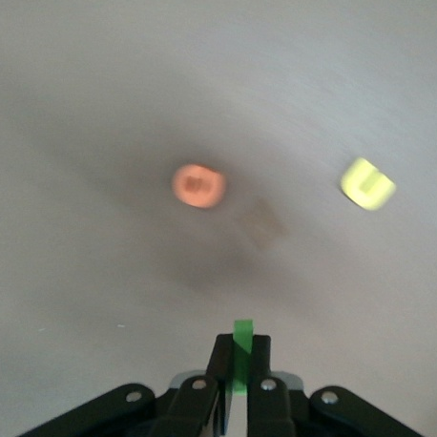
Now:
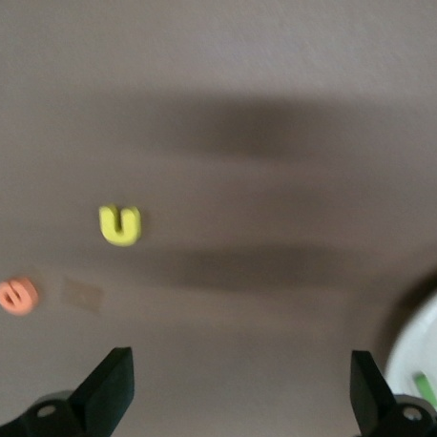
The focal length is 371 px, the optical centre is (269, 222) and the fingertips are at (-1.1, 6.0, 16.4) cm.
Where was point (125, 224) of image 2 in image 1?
[377, 189]
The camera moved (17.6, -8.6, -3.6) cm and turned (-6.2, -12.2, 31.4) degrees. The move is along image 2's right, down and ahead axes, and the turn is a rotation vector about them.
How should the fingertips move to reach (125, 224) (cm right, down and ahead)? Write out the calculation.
Match in image 1: (377, 189)
Lens distortion: small
Corrected for the turn = (377, 189) rotated by (6.2, 12.2, -31.4) degrees = (420, 65)
Disparity in x = 420 - 125 = 295 px
Pixels from centre = 420 - 269 = 151 px
Depth = (focal length × move right - pixels from centre × move ahead) / disparity = (371 × 17.6 - 151 × (-3.6)) / 295 = (6529.6 - (-543.6)) / 295 = 7073.2 / 295 = 24.0 cm
Right of the camera = (x - centre x) × depth / focal length = (125 - 269) × 24.0 / 371 = -9.3 cm
Down from the camera = (y - centre y) × depth / focal length = (224 - 222) × 24.0 / 371 = 0.1 cm
Offset = (right, down, depth) - fingertips = (-9.3, 0.1, 24.0) - (-1.1, 6.0, 16.4) = (-8.2, -5.9, 7.6) cm
If I closed now, would that point be between the fingertips? no
